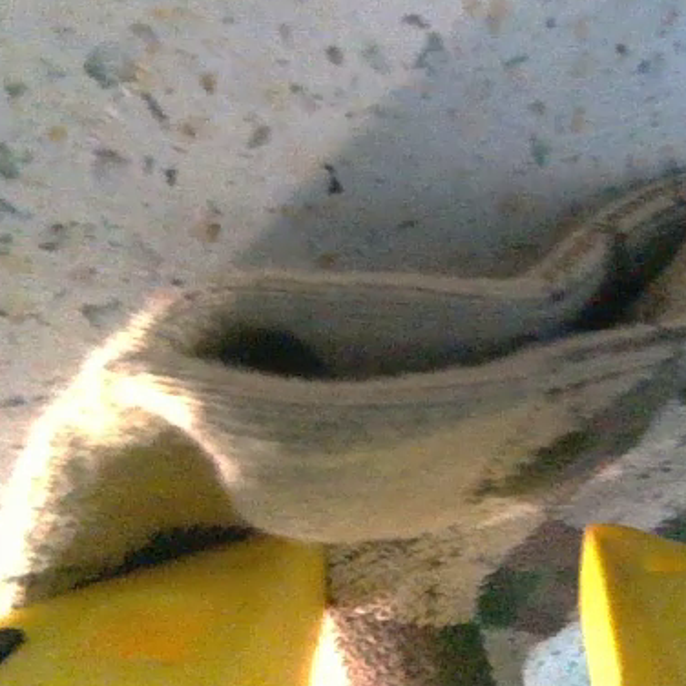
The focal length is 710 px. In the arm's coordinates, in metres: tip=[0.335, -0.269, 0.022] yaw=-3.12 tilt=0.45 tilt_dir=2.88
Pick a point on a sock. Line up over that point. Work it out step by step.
Sock: at (404, 447)
Where the gripper would land: (449, 560)
Gap right in the picture ≈ -0.007 m
Gap up in the picture ≈ 0.031 m
Picture right, in the arm's axes = (cos(yaw), sin(yaw)) = (cos(-3.12), sin(-3.12)) = (-1.000, -0.022)
Picture up, in the arm's axes = (-sin(yaw), cos(yaw)) = (0.022, -1.000)
Move = gap right × picture right + gap up × picture up = -0.007 × (-1.000, -0.022) + 0.031 × (0.022, -1.000) = (0.008, -0.031) m
Goal = tip + move = (0.335, -0.269) + (0.008, -0.031) = (0.343, -0.300) m
Distance to move = √(0.008² + (-0.031)²) = 0.032 m
Lined up already (within 0.02 m)? 0.032 ≥ 0.02, so no
